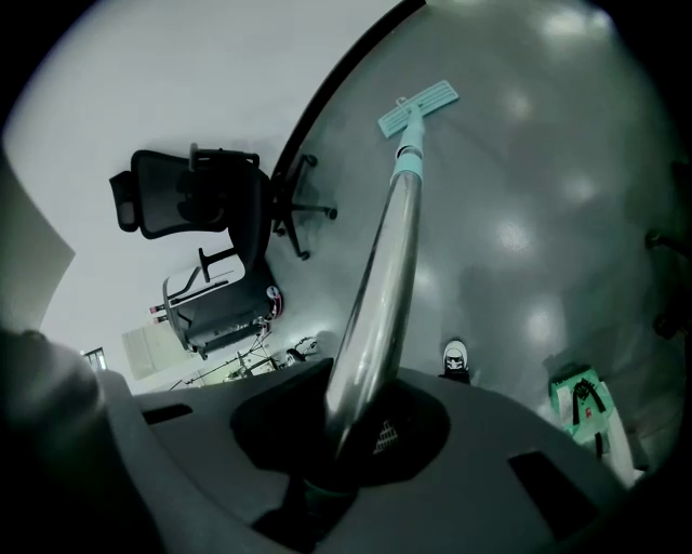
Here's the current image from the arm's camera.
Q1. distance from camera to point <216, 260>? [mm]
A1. 823mm.

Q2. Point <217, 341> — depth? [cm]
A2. 176.4cm.

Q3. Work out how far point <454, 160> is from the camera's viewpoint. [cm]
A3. 46.5cm.

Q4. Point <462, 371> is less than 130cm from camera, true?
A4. Yes.

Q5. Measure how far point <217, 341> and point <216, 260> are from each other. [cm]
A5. 162.6cm.

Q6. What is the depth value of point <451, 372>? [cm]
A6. 59.7cm.

